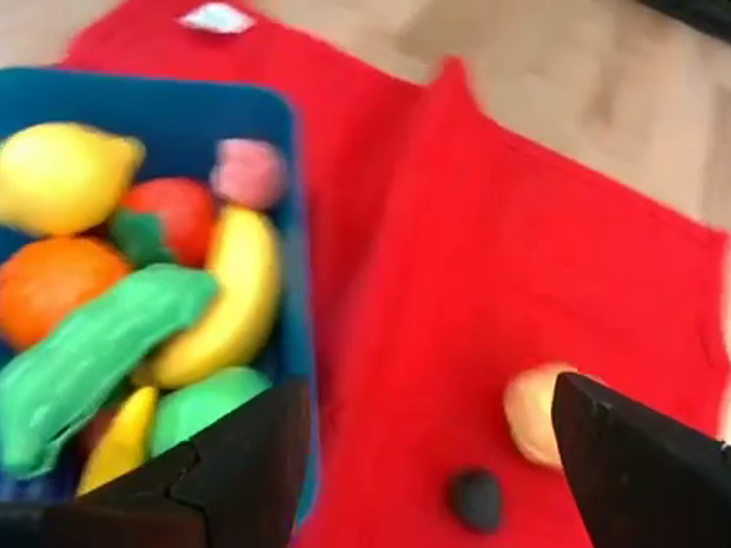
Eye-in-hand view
Please say distance from gripper finger tip until the yellow lemon.
a) 63 millimeters b) 105 millimeters c) 175 millimeters
=> c) 175 millimeters
Can you tell me the distance from the gripper's fingers to the knobbly green vegetable?
a) 337 millimeters b) 124 millimeters c) 204 millimeters
=> b) 124 millimeters
Tell me the along-axis distance from the gripper's tips to the banana.
a) 238 millimeters b) 109 millimeters c) 522 millimeters
=> b) 109 millimeters
Determine the left-right offset of the banana from the fingertips.
a) right 66 millimeters b) left 66 millimeters
=> b) left 66 millimeters
